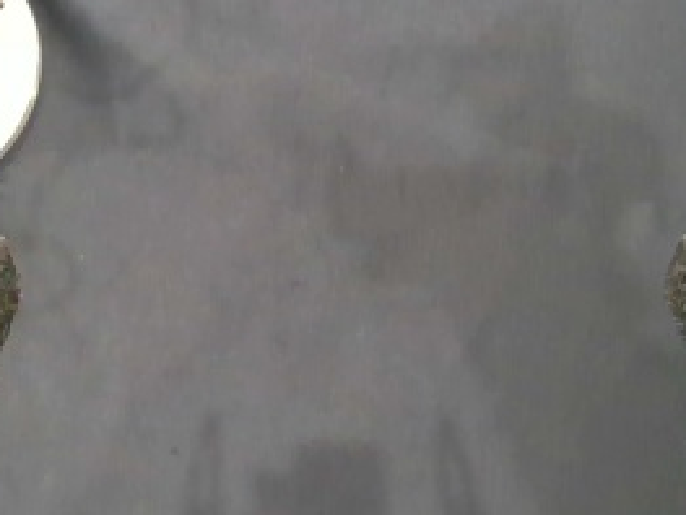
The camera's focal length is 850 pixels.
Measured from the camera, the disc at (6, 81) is 15.7 in away.
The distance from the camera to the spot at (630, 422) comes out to 15.0 in.
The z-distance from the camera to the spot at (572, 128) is 16.0 in.
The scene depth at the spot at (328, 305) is 15.3 in.
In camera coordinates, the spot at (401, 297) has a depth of 15.4 in.
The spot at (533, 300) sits 15.4 in from the camera.
